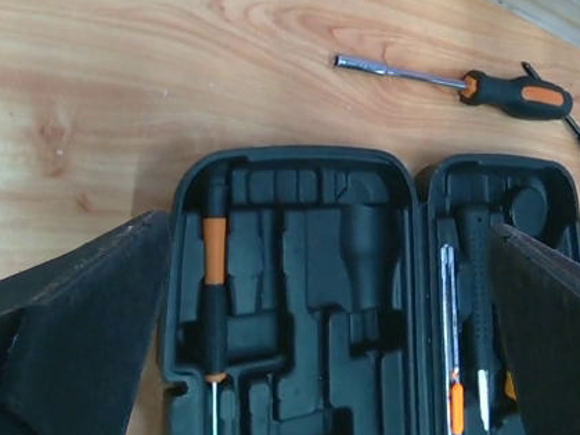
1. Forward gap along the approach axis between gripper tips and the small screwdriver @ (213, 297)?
3.4 cm
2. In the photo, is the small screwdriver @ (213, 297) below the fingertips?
yes
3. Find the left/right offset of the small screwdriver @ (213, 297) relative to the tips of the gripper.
5.5 cm left
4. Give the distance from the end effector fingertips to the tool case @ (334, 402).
17.4 cm
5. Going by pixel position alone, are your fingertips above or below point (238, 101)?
below
